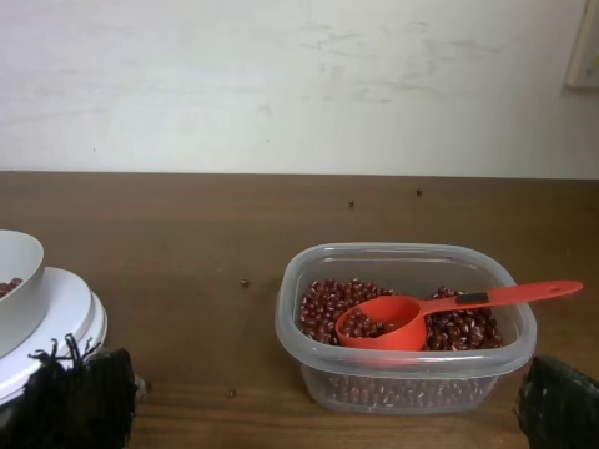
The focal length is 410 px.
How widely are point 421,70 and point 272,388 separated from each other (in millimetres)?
448

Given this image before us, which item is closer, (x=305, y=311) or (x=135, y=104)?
(x=305, y=311)

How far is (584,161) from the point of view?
580mm

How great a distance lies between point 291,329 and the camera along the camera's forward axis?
24.1 cm

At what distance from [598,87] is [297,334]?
1.859ft

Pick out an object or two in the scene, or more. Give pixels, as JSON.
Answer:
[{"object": "clear tub", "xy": [406, 363]}]

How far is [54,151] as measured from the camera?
637mm

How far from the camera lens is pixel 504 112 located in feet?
1.821

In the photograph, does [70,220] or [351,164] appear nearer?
[70,220]

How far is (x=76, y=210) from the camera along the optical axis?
0.535 m

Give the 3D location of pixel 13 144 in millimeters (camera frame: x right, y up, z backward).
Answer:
(-425, 120, -636)

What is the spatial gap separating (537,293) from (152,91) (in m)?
0.541

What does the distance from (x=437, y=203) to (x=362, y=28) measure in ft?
0.822

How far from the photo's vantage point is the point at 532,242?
1.459 ft

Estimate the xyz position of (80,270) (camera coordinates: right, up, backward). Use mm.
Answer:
(-217, -45, -421)

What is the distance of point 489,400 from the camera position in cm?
27.2

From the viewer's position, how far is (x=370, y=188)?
1.884 ft

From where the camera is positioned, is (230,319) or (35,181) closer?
(230,319)
